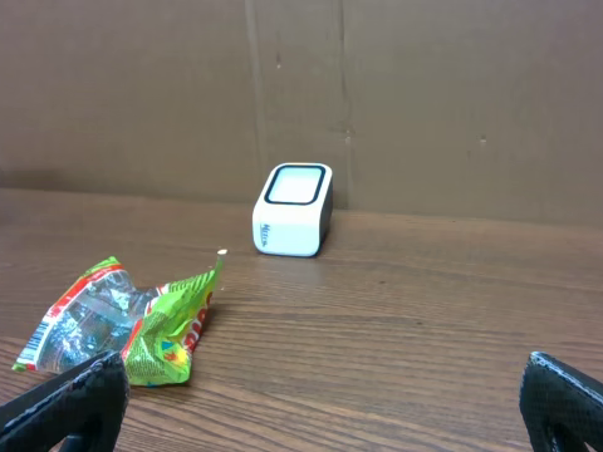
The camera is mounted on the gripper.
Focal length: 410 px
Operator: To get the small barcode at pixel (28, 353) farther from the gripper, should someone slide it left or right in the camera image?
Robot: left
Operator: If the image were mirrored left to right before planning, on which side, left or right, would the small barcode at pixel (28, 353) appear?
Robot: right
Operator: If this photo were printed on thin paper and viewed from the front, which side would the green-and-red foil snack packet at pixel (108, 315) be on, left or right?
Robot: left
